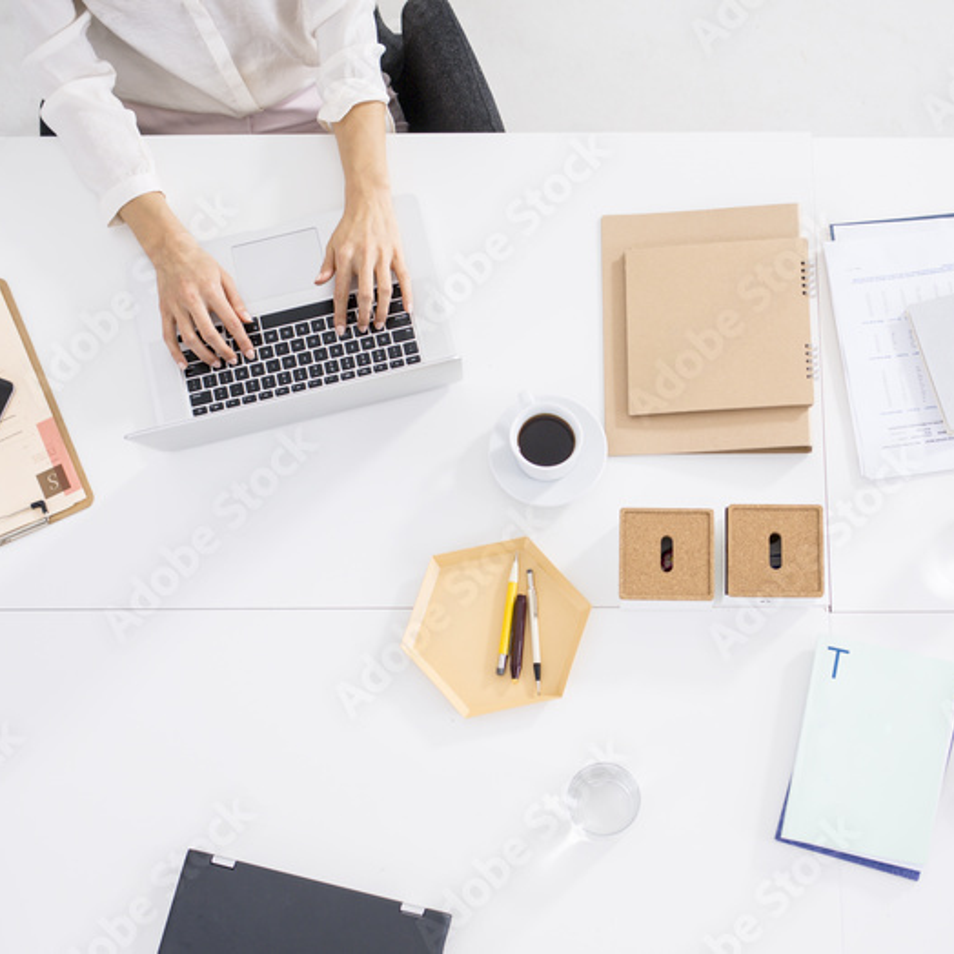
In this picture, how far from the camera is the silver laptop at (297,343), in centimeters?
Around 137.4 cm.
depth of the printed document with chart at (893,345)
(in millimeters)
That's 1409 mm.
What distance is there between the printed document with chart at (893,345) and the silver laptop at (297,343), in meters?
Roughly 0.703 m in a straight line.
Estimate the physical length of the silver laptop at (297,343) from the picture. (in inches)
It's 15.7 in long.
